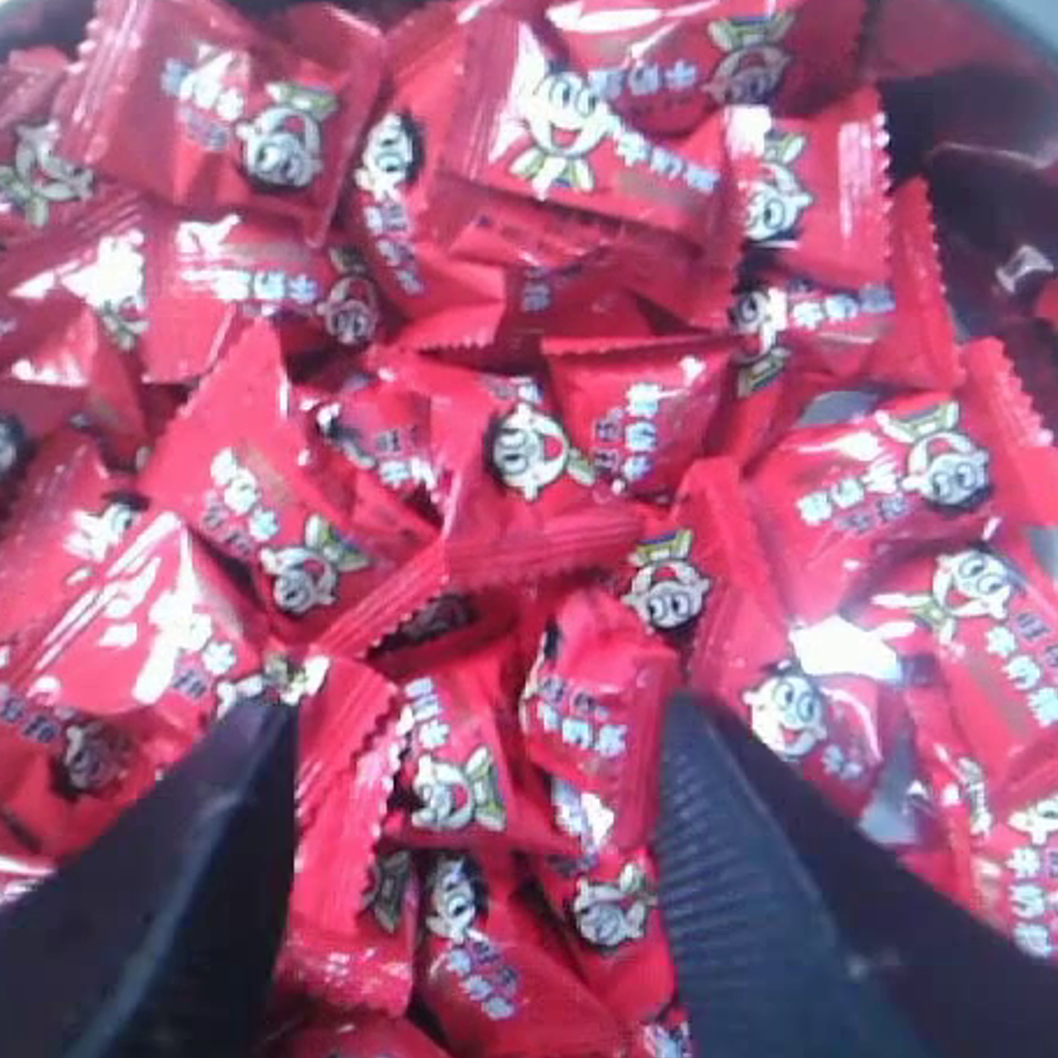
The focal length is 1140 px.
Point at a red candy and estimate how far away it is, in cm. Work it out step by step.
Position in the image: (202, 105)
Edge pixels: (82, 56), (358, 134)
Size in pixels = sqrt((358 - 82)**2 + (134 - 56)**2) = 287 px
True size ~ 3.7 cm
Depth = focal length * true size / size in pixels = 1140 * 3.7 / 287 = 14.7 cm
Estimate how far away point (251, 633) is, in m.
0.152
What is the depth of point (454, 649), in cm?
16.9
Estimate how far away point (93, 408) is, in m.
0.158
